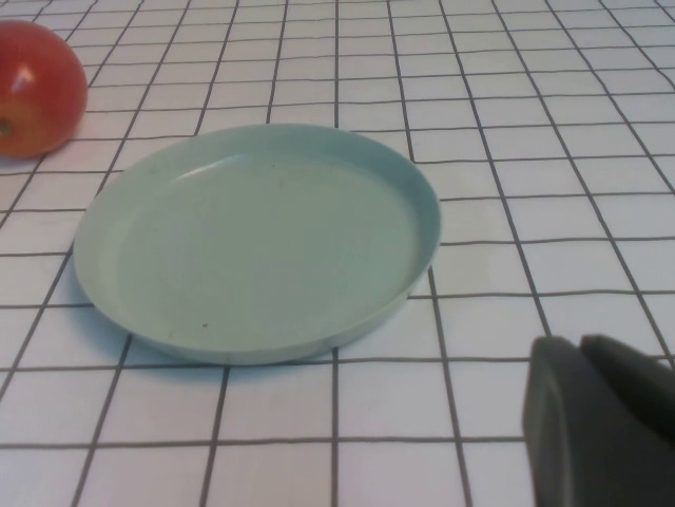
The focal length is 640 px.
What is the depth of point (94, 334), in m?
0.312
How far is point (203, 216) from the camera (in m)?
0.370
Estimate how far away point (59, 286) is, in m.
0.340
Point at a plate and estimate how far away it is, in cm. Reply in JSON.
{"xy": [261, 243], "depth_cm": 35.0}
